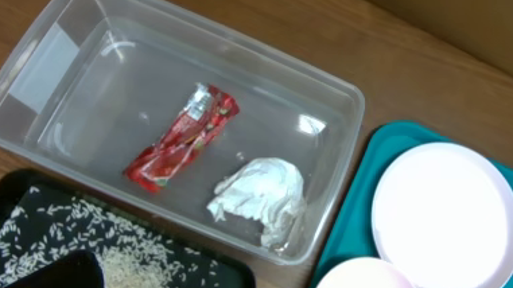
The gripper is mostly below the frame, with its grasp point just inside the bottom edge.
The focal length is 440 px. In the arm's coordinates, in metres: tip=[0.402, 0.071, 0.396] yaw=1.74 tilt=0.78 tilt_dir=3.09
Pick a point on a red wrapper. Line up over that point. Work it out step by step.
Red wrapper: at (210, 108)
Spot straight below the gripper: (233, 261)
Gap right in the image ≈ -0.035 m
Gap up in the image ≈ 0.160 m
Image right, in the arm's axes = (cos(yaw), sin(yaw)) = (cos(1.74), sin(1.74)) = (-0.168, 0.986)
Image up, in the arm's axes = (-sin(yaw), cos(yaw)) = (-0.986, -0.168)
Move = gap right × image right + gap up × image up = -0.035 × (-0.168, 0.986) + 0.160 × (-0.986, -0.168) = (-0.152, -0.061) m
New position = tip + move = (0.402, 0.071) + (-0.152, -0.061) = (0.250, 0.010) m
Length of the move = √((-0.152)² + (-0.061)²) = 0.164 m
Already lined up (within 0.02 m)? 0.164 ≥ 0.02, so no
